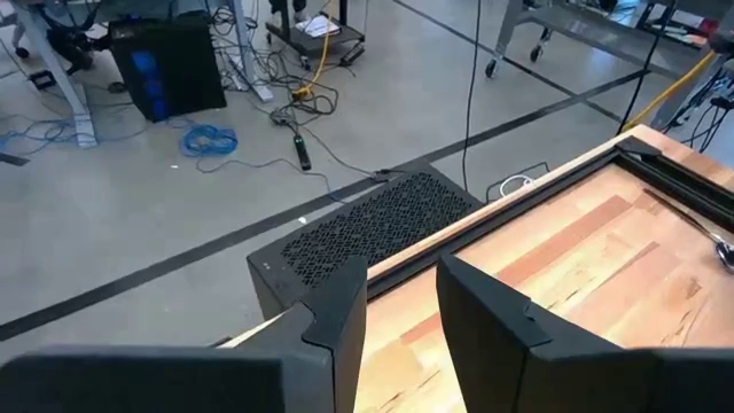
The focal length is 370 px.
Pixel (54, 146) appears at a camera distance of 2.00 meters.
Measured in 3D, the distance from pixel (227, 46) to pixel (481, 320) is 2.87 meters.
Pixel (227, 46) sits 2.51 meters from the camera.
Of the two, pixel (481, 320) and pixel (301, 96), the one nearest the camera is pixel (481, 320).
